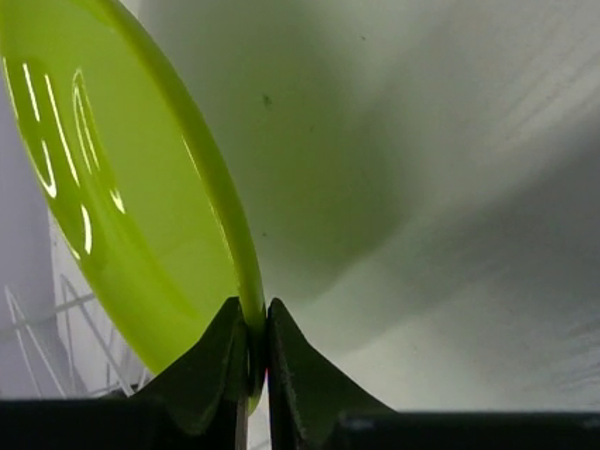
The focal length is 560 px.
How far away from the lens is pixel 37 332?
37.53 inches

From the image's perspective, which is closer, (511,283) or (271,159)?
(511,283)

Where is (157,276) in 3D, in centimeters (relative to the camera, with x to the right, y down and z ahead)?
(-5.5, 2.0, 21.0)

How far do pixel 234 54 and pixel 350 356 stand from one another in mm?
109

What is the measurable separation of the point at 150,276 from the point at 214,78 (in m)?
0.08

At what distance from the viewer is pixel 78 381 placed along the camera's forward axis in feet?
3.13

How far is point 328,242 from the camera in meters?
0.18

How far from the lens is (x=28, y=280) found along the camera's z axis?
73.1 centimetres

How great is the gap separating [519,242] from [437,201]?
0.02 metres

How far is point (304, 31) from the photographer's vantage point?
0.15 meters

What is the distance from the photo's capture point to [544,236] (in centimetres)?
11.6

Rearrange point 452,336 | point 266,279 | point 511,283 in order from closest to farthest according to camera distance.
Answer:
point 511,283 < point 452,336 < point 266,279

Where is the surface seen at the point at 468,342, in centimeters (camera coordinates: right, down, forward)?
(4.3, 3.0, 14.5)

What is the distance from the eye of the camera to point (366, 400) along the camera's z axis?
0.273ft

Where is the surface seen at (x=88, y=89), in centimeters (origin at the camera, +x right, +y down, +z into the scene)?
(-7.0, -4.5, 17.8)

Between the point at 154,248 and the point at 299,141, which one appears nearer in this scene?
the point at 299,141

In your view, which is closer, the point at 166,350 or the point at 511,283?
the point at 511,283

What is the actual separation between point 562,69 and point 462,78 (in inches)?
0.82

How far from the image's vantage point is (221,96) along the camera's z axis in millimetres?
193

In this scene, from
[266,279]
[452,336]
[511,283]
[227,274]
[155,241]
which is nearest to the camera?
[511,283]

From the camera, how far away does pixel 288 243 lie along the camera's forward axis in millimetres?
197

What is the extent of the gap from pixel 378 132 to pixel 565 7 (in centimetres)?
5.4

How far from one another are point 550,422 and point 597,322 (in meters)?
0.09
